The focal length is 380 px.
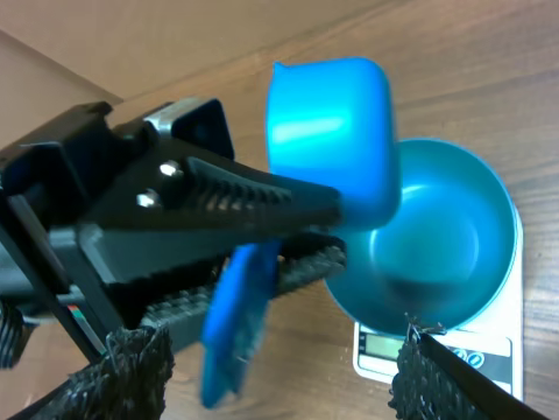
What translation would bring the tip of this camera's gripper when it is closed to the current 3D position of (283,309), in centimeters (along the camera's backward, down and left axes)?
(-39.0, 9.3, -0.4)

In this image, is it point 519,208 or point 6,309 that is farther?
point 519,208

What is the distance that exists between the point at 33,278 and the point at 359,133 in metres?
0.12

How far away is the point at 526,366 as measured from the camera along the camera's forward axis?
1.046 feet

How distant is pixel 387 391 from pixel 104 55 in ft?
2.50

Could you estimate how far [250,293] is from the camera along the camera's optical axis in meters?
0.12

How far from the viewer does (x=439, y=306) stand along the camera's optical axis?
334mm

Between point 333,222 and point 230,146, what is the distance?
4.21 inches

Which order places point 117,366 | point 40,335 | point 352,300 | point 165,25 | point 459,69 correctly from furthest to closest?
point 40,335
point 165,25
point 459,69
point 352,300
point 117,366

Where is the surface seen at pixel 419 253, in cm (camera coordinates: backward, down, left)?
(-36.4, 4.2, -13.7)

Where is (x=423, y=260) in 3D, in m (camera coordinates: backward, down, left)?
(-0.360, 0.049, -0.139)

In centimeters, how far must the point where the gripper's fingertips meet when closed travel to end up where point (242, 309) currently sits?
2.0

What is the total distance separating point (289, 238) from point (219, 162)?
4.0cm

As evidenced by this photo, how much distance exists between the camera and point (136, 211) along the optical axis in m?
0.12

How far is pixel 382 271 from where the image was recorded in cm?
37.8

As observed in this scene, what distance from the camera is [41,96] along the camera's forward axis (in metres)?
0.81

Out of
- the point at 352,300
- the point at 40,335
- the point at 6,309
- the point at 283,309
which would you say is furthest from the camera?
the point at 40,335

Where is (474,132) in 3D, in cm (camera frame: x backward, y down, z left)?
(-39.8, -8.3, -20.9)

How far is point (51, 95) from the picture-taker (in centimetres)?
83.0

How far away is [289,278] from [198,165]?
5.4cm

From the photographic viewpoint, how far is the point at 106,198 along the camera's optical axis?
0.12 metres

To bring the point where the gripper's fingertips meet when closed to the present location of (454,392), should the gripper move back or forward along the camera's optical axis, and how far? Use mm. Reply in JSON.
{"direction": "back", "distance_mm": 29}

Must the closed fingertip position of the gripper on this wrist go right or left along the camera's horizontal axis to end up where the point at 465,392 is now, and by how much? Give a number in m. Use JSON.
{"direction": "right", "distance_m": 0.029}

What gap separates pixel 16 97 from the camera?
78.2 cm

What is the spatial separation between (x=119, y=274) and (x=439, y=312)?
0.964 feet

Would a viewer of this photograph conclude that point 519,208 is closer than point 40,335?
Yes

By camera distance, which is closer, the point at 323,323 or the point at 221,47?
the point at 323,323
